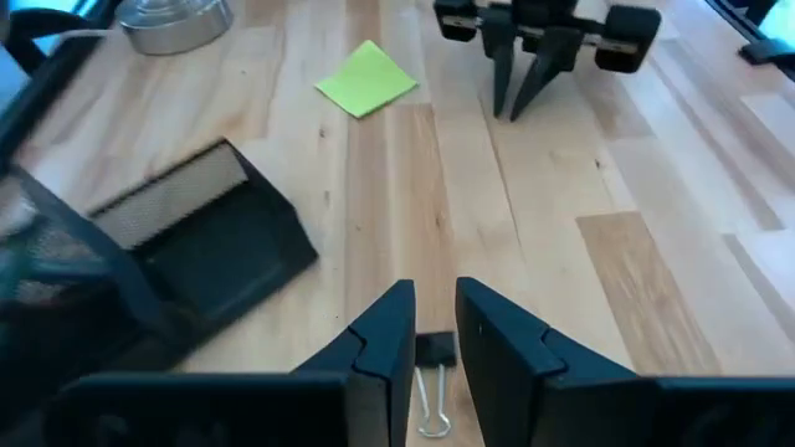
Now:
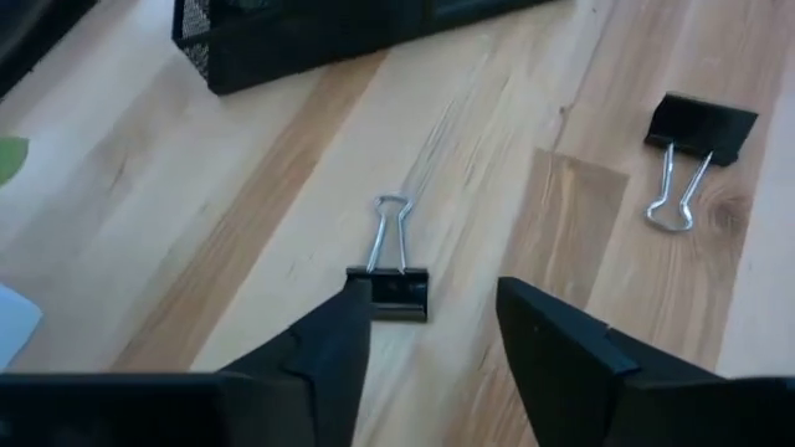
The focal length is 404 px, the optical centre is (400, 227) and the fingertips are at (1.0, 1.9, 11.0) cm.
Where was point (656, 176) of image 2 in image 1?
[417, 396]
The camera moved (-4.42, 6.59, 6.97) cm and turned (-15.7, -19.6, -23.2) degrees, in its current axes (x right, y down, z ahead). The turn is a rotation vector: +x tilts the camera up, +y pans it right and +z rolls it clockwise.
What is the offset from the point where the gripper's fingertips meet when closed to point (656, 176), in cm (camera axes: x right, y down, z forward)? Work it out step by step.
Match in image 1: (417, 396)
Lens distortion: small
With the camera's turn undone = (417, 396) rotated by (15.7, 19.6, 23.2) degrees = (506, 304)
Disparity in x = 506 - 656 = -150 px
Pixels from centre = 506 - 400 = 106 px
Depth = (focal length × move right - pixels from centre × move ahead) / disparity = (404 × (-4.42) - 106 × 6.97) / (-150) = (-1785.68 - 738.82) / (-150) = -2524.5 / (-150) = 16.8 cm
Right of the camera ≈ 10.8 cm
Down from the camera ≈ -2.1 cm
From the fingertips = (right, down, depth) - fingertips = (10.8, -2.1, 16.8) - (1.0, 1.9, 11.0) = (9.8, -4.0, 5.8) cm
Would the fingertips close on that exact spot? no
